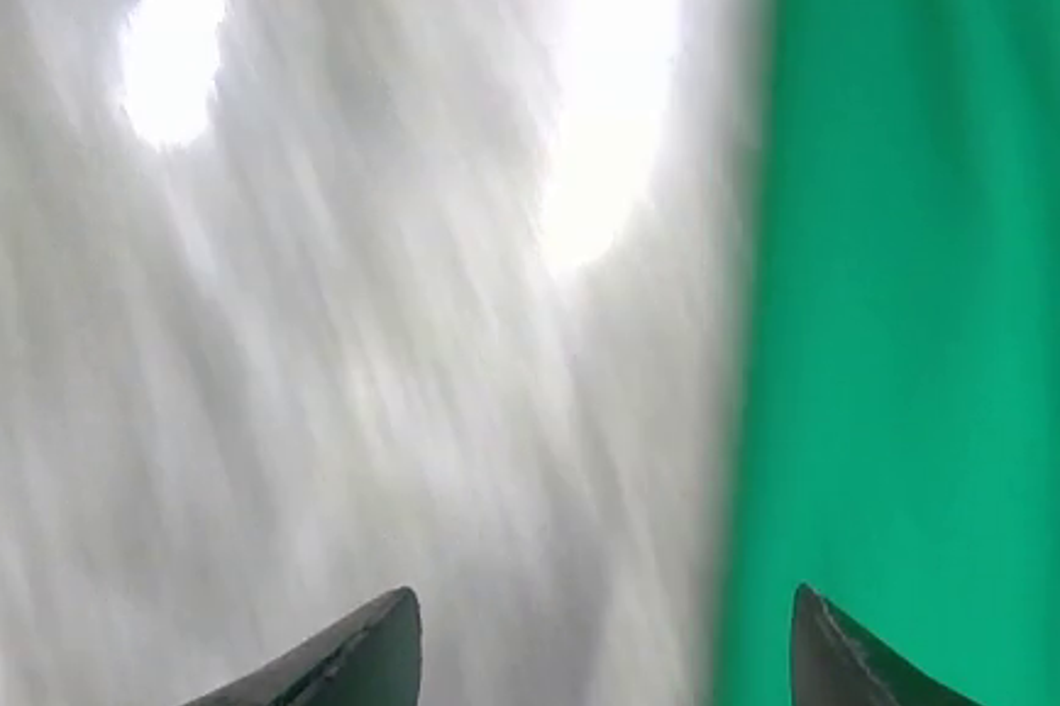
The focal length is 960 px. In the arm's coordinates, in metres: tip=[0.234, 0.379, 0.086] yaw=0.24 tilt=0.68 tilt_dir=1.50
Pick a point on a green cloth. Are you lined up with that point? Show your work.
Green cloth: pixel (1056, 355)
Going straight down, the gripper lands at: (536, 501)
Error right in the image: about 0.130 m
Error up in the image: about 0.030 m
Image right, in the arm's axes = (cos(yaw), sin(yaw)) = (cos(0.24), sin(0.24)) = (0.971, 0.238)
Image up, in the arm's axes = (-sin(yaw), cos(yaw)) = (-0.238, 0.971)
Move = error right * image right + error up * image up = 0.130 * (0.971, 0.238) + 0.030 * (-0.238, 0.971) = (0.119, 0.060) m
Target = tip + move = (0.234, 0.379) + (0.119, 0.060) = (0.353, 0.439) m
Distance to move = sqrt(0.119^2 + 0.060^2) = 0.133 m
Lined up (within 0.02 m)? 0.133 >= 0.02, so no
